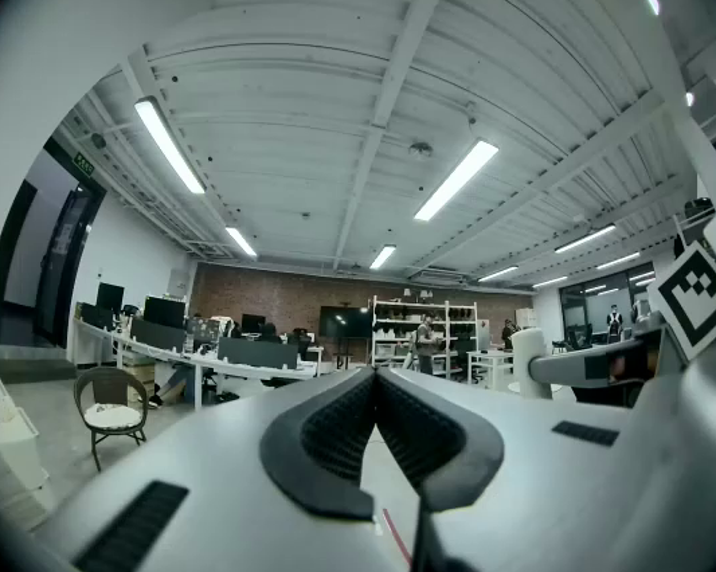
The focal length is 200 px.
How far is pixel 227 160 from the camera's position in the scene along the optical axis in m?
1.738

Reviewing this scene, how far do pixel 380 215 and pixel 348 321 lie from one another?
8.054 ft

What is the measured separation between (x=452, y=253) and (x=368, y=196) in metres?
2.247

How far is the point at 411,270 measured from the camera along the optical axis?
4.384 meters

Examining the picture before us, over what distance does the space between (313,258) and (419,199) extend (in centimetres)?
270.7

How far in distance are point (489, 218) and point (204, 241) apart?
15.987ft

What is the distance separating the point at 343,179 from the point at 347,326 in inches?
121.11

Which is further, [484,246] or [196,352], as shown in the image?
[484,246]

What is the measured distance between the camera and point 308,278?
14.461 ft

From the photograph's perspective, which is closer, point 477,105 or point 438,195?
point 477,105

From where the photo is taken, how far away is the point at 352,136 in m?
1.507

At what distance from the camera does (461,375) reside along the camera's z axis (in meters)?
3.815

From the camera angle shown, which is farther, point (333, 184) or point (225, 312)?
point (225, 312)

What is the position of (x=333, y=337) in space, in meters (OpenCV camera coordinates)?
(-0.525, 1.122, 4.337)

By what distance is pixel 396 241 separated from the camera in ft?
11.441

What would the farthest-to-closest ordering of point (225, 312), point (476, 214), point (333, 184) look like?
1. point (225, 312)
2. point (476, 214)
3. point (333, 184)

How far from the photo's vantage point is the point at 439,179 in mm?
1935

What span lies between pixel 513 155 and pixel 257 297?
4852 mm

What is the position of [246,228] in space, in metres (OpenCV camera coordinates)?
(-1.975, -0.983, 3.266)

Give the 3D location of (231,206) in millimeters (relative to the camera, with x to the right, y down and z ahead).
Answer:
(-1858, -1140, 2584)

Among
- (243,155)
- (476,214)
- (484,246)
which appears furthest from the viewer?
(484,246)

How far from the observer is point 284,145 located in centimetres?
161.3

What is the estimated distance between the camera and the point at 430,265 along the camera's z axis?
422.5 centimetres
